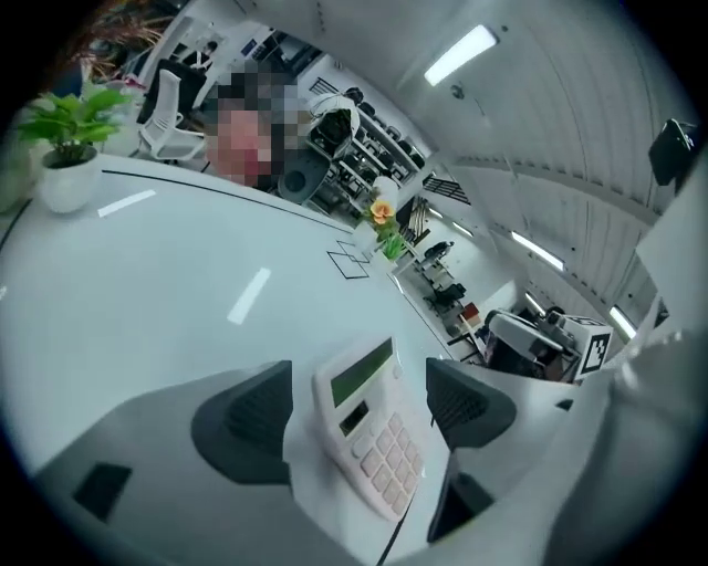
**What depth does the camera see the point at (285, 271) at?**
I'd say 19.0 centimetres.

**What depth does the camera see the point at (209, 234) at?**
I'd say 13.6 centimetres.

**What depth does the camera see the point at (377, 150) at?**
I'd say 248.1 centimetres.

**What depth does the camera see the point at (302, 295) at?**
I'd say 18.4 centimetres.

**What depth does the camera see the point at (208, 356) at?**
I'd say 8.1 centimetres.

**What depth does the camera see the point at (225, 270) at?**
I'd say 13.0 centimetres.

